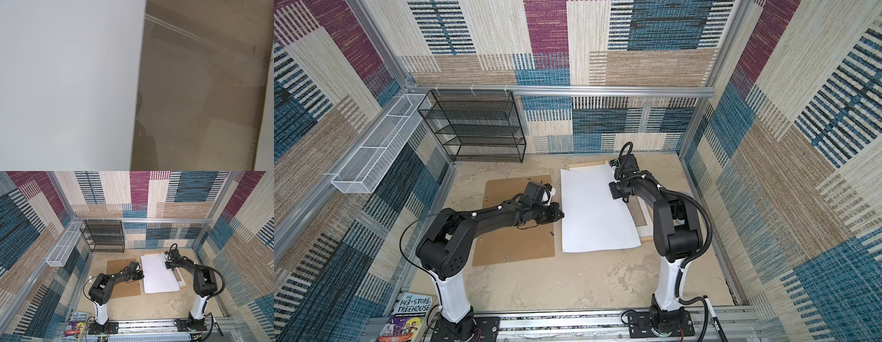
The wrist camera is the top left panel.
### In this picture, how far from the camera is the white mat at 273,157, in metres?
0.162m or so.

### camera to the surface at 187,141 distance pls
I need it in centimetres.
It's roughly 15.7cm from the lens.

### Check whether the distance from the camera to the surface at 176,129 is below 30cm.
yes

